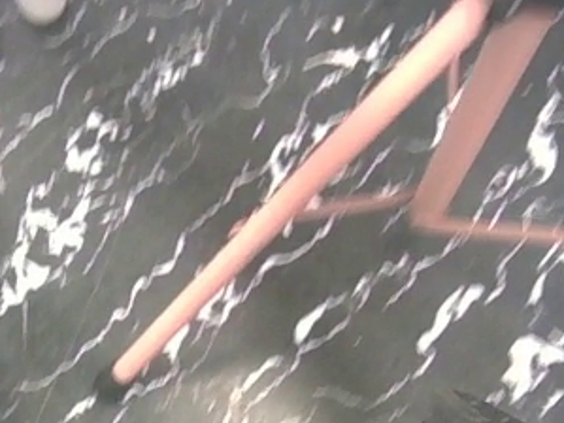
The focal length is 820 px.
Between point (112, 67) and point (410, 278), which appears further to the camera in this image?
point (112, 67)

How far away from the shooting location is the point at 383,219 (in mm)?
522

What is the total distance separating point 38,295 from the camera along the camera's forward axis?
0.493 metres

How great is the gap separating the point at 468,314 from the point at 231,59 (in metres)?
0.229

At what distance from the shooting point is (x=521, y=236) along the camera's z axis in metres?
0.518

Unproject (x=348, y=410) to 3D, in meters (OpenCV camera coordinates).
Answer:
(0.038, 0.116, 0.474)

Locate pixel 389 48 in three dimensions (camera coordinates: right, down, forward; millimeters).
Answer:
(70, -107, 571)

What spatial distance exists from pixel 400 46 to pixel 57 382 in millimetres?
315

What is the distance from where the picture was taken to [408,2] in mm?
585

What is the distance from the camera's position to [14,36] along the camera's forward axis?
56.5 cm

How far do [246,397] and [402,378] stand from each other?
0.305 feet

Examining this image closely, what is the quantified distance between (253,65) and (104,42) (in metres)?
0.103

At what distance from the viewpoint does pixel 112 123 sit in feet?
1.777

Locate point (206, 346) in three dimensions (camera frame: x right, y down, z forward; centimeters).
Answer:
(-4.6, 8.1, 48.5)

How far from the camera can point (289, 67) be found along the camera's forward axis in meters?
0.562

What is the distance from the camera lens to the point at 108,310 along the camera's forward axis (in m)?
0.491

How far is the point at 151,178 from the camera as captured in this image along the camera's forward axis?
0.527 m

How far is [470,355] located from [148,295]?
0.197 m

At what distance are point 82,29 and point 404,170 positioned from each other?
24.0 centimetres
